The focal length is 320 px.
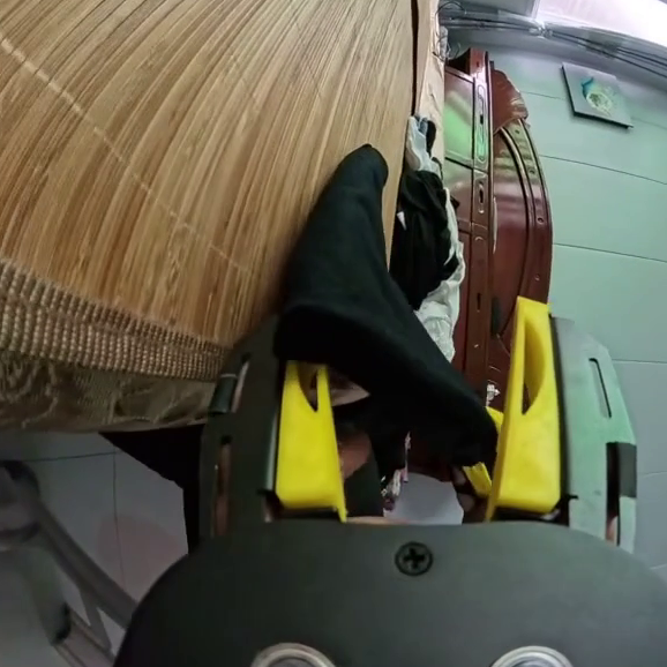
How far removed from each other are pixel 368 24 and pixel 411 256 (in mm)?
542

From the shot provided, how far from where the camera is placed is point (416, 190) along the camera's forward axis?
0.80 metres

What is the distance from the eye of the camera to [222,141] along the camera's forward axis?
13.4 cm

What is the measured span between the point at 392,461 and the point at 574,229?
1.65 metres

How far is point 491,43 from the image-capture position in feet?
5.66

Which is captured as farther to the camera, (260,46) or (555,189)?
(555,189)

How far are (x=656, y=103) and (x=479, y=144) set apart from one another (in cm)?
206.3

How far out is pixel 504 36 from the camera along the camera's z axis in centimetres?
161.6

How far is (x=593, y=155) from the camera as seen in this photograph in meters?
1.48

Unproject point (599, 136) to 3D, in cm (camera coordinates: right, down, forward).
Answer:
(178.3, -138.5, 147.1)

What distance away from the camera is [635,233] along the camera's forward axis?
1358mm

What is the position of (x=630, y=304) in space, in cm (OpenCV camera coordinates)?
(170.5, -14.3, 135.3)

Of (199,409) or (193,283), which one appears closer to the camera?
(193,283)

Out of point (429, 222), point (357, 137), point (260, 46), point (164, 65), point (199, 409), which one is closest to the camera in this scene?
point (164, 65)

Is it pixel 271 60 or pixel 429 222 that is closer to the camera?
pixel 271 60

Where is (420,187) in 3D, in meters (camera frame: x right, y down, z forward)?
(0.221, -0.392, 0.795)

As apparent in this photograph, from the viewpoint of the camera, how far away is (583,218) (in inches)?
57.85

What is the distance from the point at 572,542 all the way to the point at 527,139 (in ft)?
7.43

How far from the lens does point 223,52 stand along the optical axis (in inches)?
4.39

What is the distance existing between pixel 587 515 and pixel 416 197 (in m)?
0.85

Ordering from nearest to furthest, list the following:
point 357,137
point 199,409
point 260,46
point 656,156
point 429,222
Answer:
point 260,46 → point 199,409 → point 357,137 → point 429,222 → point 656,156

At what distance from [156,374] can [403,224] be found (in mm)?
754

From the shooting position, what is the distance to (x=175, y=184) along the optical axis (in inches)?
4.50
